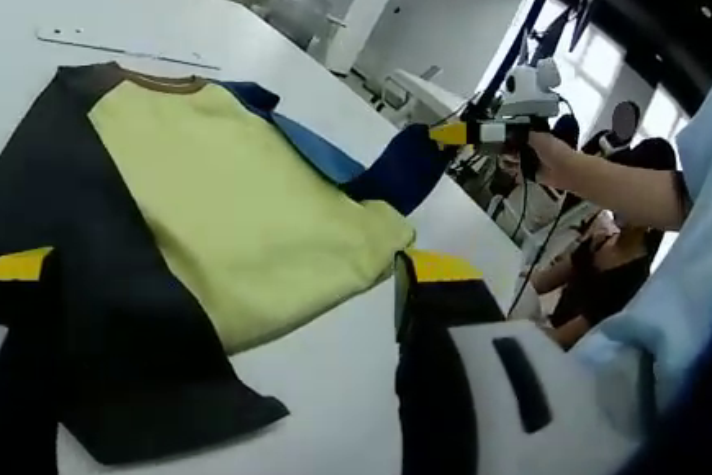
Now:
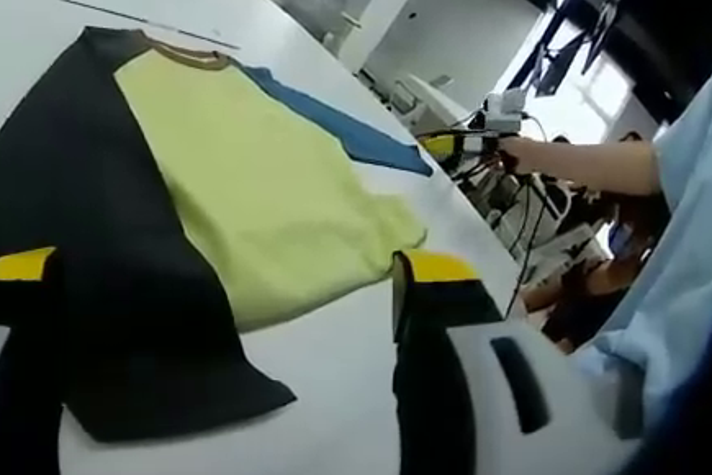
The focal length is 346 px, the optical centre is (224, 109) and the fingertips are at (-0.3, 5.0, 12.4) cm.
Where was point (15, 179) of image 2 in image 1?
[4, 227]
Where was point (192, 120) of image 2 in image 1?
[170, 149]
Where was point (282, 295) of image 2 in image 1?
[269, 315]
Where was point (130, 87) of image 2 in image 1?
[104, 125]
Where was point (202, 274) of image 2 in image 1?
[184, 303]
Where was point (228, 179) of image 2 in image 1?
[208, 206]
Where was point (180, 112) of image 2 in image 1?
[157, 142]
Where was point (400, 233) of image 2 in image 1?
[388, 240]
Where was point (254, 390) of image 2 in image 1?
[246, 407]
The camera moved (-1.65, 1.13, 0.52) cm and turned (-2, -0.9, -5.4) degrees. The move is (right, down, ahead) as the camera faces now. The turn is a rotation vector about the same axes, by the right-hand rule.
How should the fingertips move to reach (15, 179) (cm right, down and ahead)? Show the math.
Same point in image 1: (4, 227)
Lens distortion: too large to triangulate
Depth by eye ~ 15.8 cm
Right of the camera ~ -11.2 cm
Down from the camera ~ 3.8 cm
Offset = (right, down, depth) - fingertips = (-11.2, 3.8, 15.8) - (-0.3, 5.0, 12.4) = (-10.9, -1.2, 3.4) cm
If I closed now, would that point be between the fingertips? no
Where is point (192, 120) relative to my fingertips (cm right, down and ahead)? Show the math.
Same point in image 1: (170, 149)
Lens distortion: too large to triangulate
Depth by eye ~ 29.7 cm
Right of the camera = (x - centre x) * depth / focal length = (192 - 224) * 29.7 / 346 = -2.7 cm
Down from the camera = (y - centre y) * depth / focal length = (120 - 109) * 29.7 / 346 = 0.9 cm
Offset = (right, down, depth) - fingertips = (-2.7, 0.9, 29.7) - (-0.3, 5.0, 12.4) = (-2.4, -4.1, 17.3) cm
If I closed now, would that point be between the fingertips? no
